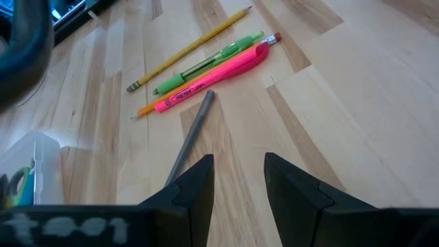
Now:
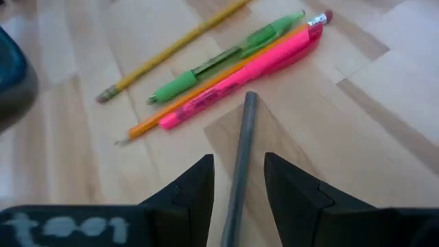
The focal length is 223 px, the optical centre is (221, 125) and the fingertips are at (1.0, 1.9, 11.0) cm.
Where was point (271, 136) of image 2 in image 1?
[216, 121]
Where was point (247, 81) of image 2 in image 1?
[213, 82]
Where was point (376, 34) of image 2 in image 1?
[306, 53]
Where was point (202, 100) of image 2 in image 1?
[181, 94]
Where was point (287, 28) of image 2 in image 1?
[248, 45]
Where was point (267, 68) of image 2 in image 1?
[223, 74]
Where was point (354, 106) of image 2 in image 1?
[271, 104]
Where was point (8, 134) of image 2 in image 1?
[79, 109]
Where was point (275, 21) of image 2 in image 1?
[239, 39]
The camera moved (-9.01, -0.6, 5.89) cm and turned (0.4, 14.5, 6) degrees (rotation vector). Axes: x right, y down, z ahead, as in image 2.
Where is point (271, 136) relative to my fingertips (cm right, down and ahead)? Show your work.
In image 1: (216, 121)
Lens distortion: small
Corrected for the turn = (216, 121) rotated by (-0.4, -14.5, -6) degrees = (158, 126)
Shift in x = 158 - 271 = -113 px
Pixels from centre = 158 - 221 = -63 px
Depth = (focal length × move right - pixels from centre × move ahead) / shift = (223 × (-9.01) - (-63) × 5.89) / (-113) = (-2009.23 - (-371.07)) / (-113) = -1638.16 / (-113) = 14.5 cm
Right of the camera = (x - centre x) × depth / focal length = (271 - 221) × 14.5 / 223 = 3.3 cm
Down from the camera = (y - centre y) × depth / focal length = (136 - 125) × 14.5 / 223 = 0.7 cm
From the fingertips = (right, down, depth) - fingertips = (3.3, 0.7, 14.5) - (1.0, 1.9, 11.0) = (2.3, -1.2, 3.5) cm
If I closed now, would that point be between the fingertips? no
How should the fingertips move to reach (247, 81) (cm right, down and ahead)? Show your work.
In image 1: (213, 82)
Lens distortion: small
Corrected for the turn = (213, 82) rotated by (-0.4, -14.5, -6) degrees = (150, 86)
Shift in x = 150 - 247 = -97 px
Pixels from centre = 150 - 221 = -71 px
Depth = (focal length × move right - pixels from centre × move ahead) / shift = (223 × (-9.01) - (-71) × 5.89) / (-97) = (-2009.23 - (-418.19)) / (-97) = -1591.04 / (-97) = 16.4 cm
Right of the camera = (x - centre x) × depth / focal length = (247 - 221) × 16.4 / 223 = 1.9 cm
Down from the camera = (y - centre y) × depth / focal length = (81 - 125) × 16.4 / 223 = -3.2 cm
From the fingertips = (right, down, depth) - fingertips = (1.9, -3.2, 16.4) - (1.0, 1.9, 11.0) = (0.9, -5.1, 5.4) cm
If I closed now, would that point be between the fingertips? no
